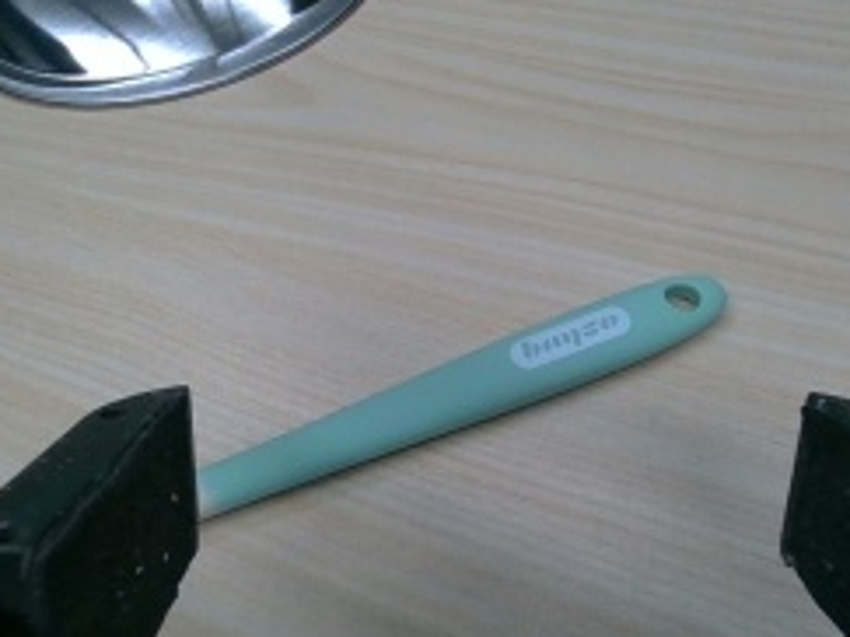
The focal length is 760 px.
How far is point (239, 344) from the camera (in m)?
0.166
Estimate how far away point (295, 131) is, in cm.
20.2
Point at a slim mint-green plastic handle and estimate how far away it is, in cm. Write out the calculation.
Position in the image: (624, 327)
Edges: (447, 364), (471, 426)
Size in pixels = √((471 - 447)² + (426 - 364)²) = 66 px
True size ≈ 1.3 cm
Distance = focal length × true size / size in pixels = 760 × 1.3 / 66 = 15.0 cm
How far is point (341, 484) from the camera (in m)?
0.145
